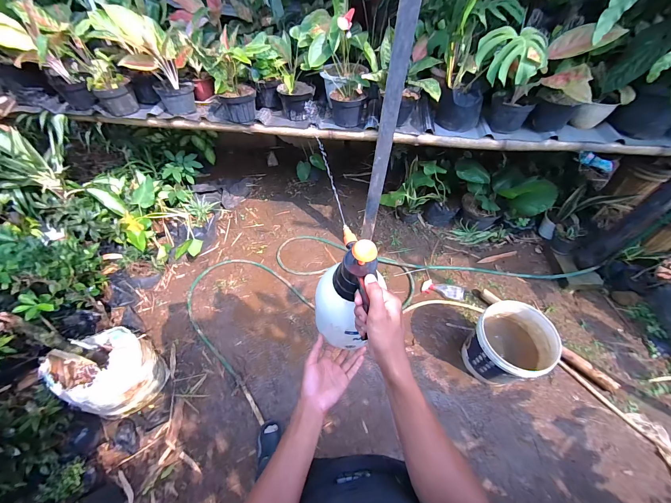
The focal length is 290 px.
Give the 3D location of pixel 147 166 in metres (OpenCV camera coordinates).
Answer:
(-1.326, -0.601, 2.079)

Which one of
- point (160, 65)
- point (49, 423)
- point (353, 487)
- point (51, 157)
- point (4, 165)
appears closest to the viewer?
point (353, 487)

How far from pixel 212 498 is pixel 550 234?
2469 millimetres

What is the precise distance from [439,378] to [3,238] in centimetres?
190.3

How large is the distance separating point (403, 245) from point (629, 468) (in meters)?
1.520

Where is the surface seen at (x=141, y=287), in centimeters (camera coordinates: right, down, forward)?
(-117.3, 21.8, 178.3)

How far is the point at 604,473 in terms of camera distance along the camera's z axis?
4.332ft

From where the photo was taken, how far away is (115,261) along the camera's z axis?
178.4 cm

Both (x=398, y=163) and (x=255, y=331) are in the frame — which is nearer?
(x=255, y=331)

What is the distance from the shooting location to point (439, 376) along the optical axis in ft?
5.111

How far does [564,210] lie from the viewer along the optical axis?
199.2 cm

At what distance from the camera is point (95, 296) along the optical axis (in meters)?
1.518

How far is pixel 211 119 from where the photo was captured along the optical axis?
4.864 ft

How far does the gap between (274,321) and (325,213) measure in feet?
3.008

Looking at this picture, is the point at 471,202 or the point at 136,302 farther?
the point at 471,202

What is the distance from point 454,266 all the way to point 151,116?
1.978 m

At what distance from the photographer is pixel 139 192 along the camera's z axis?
176.7 centimetres

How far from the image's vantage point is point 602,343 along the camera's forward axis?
66.87 inches

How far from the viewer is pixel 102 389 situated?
1.247m

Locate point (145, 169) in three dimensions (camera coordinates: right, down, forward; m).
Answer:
(-1.339, -0.579, 2.070)

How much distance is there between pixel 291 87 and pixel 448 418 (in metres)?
1.762

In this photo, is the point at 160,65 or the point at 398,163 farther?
the point at 398,163

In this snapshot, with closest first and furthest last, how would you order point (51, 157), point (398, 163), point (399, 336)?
point (399, 336), point (51, 157), point (398, 163)
